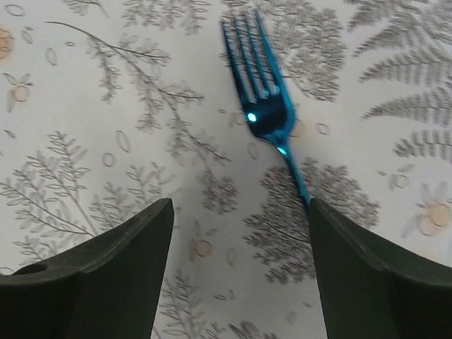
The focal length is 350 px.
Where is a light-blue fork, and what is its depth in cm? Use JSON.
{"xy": [264, 98], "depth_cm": 16.5}
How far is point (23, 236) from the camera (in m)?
0.165
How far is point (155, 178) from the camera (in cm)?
16.5
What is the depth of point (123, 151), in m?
0.166
